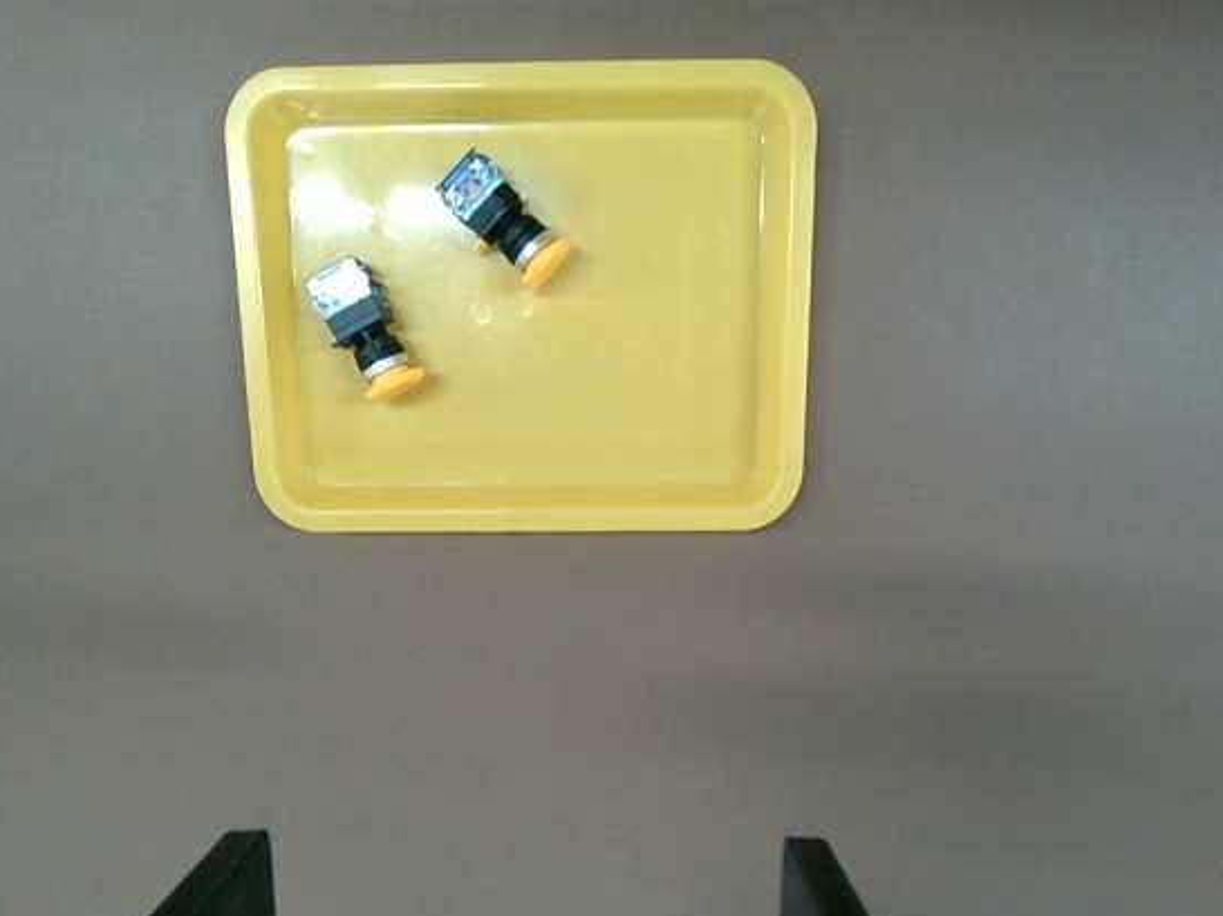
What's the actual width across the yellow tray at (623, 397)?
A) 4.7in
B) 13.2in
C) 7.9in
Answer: B) 13.2in
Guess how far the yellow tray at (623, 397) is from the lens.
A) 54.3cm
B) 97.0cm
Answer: A) 54.3cm
